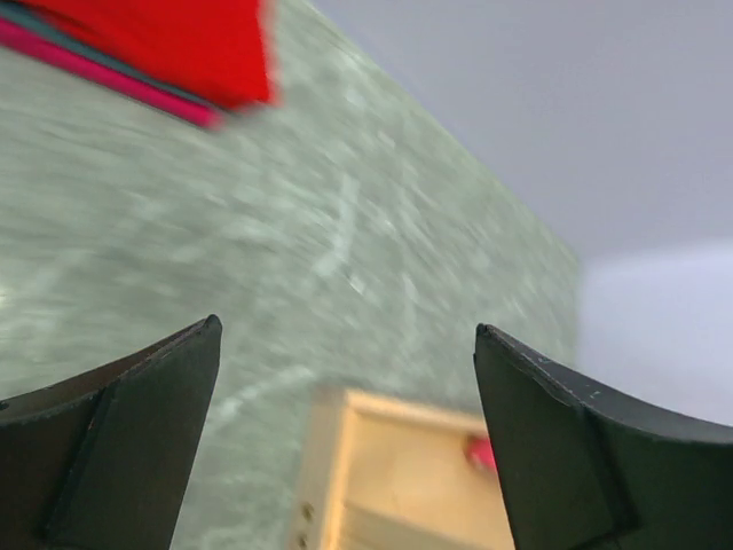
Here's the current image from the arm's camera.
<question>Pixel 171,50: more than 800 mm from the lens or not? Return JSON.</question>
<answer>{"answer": false}</answer>
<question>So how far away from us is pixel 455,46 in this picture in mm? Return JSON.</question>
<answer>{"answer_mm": 535}</answer>
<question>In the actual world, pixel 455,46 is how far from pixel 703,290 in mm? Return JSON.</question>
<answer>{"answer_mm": 657}</answer>
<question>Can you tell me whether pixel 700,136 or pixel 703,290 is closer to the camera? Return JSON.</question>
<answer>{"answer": "pixel 700,136"}</answer>
